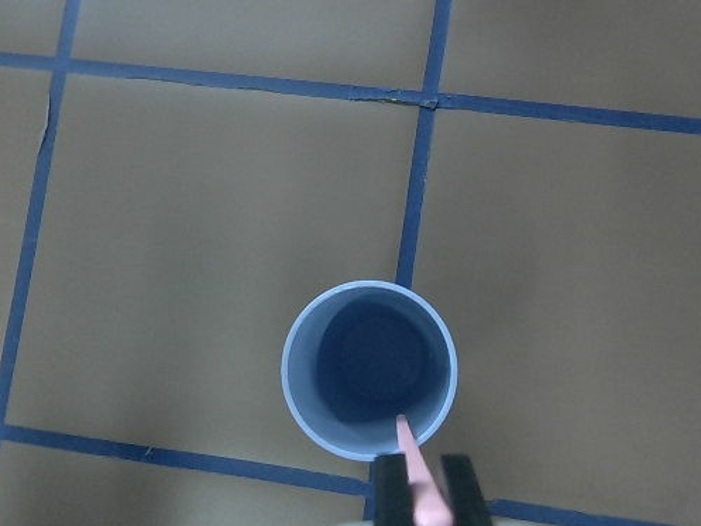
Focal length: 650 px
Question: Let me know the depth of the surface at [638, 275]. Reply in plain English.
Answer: Looks like 380 mm.

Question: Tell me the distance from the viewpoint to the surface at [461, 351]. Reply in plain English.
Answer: Maybe 389 mm.

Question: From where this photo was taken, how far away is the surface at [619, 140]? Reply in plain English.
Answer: Roughly 388 mm.

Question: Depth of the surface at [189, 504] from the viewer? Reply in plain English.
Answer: 400 mm or so.

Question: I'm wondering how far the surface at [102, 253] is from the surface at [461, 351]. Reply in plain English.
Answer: Looks like 235 mm.

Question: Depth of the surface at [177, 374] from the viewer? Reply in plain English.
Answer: 409 mm or so.

